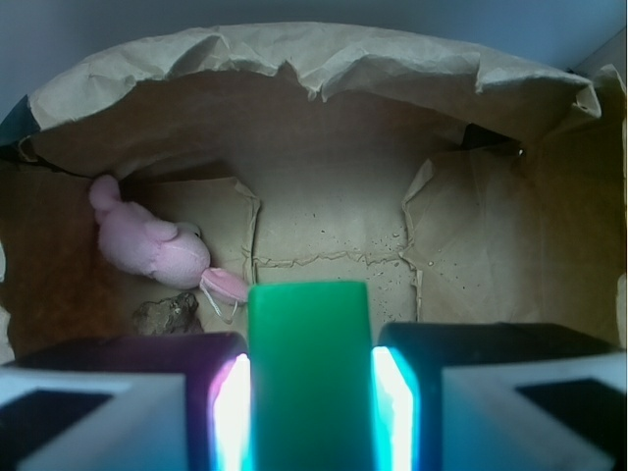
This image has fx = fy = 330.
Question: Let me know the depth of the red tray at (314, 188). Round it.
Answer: I'd need a view that shows the red tray, and this one doesn't.

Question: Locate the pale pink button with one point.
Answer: There isn't a pale pink button in this view.

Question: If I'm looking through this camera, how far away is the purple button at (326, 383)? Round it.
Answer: I can't see the purple button here.

